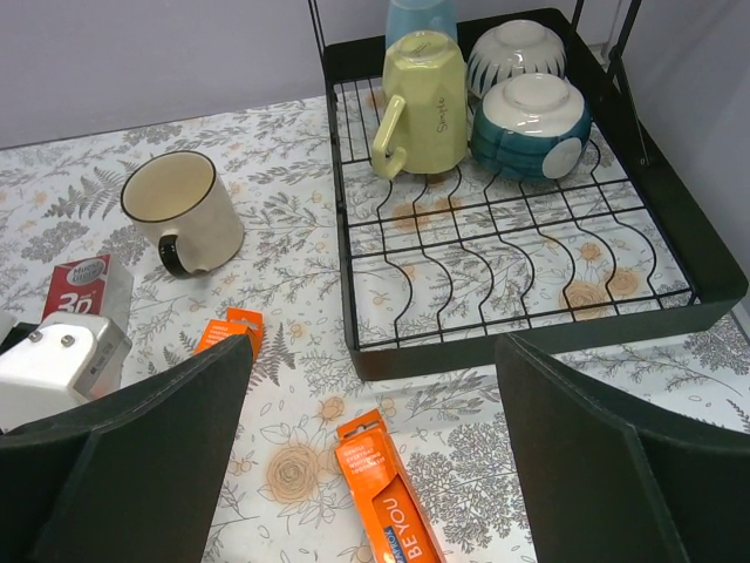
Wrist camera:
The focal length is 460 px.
width of the cream mug near x=176, y=199 in scene (inches): 3.2
length (the cream mug near x=176, y=199) (inches): 4.5
the orange carton near x=394, y=519 or the cream mug near x=176, y=199 farther away: cream mug
